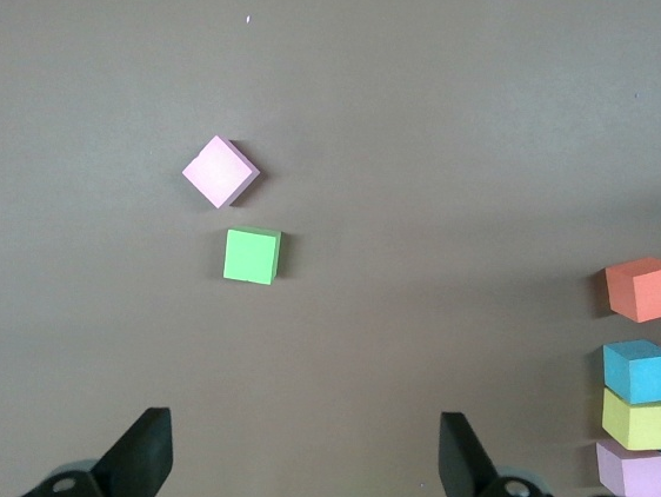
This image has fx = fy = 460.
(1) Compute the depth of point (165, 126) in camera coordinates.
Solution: Approx. 59.3 cm
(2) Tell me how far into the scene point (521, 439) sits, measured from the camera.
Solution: Approx. 65.3 cm
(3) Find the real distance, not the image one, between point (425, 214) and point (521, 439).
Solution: Approx. 36.3 cm
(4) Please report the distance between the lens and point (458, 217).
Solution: Approx. 60.8 cm
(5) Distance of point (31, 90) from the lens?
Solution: Approx. 58.8 cm
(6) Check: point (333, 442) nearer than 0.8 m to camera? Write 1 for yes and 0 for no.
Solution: 1
